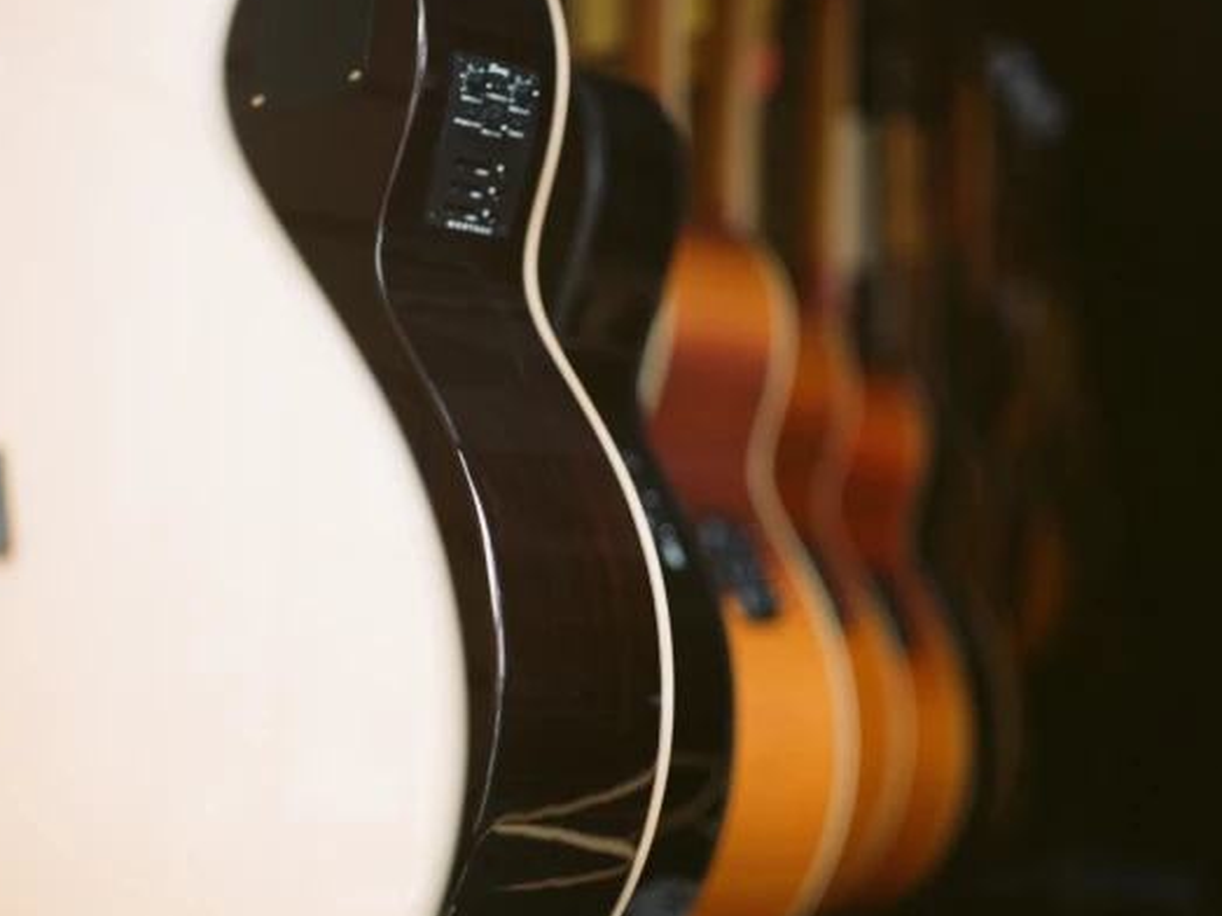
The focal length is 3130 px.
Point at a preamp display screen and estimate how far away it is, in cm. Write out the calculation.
Pixel: (484, 148)
Opposite edges: (468, 232), (498, 61)
Span in the image = sqrt((498 - 468)^2 + (232 - 61)^2) = 174 px
Actual span ≈ 8.5 cm
Depth = focal length * actual span / span in the image = 3130 * 8.5 / 174 = 152.9 cm
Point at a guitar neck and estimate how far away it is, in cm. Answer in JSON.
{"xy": [734, 29], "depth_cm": 232.5}
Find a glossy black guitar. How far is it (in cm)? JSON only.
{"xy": [482, 407], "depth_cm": 149.6}
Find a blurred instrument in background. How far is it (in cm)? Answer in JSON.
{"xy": [839, 414], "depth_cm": 220.6}
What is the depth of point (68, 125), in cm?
145.9
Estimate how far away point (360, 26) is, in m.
1.512
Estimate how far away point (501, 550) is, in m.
1.469
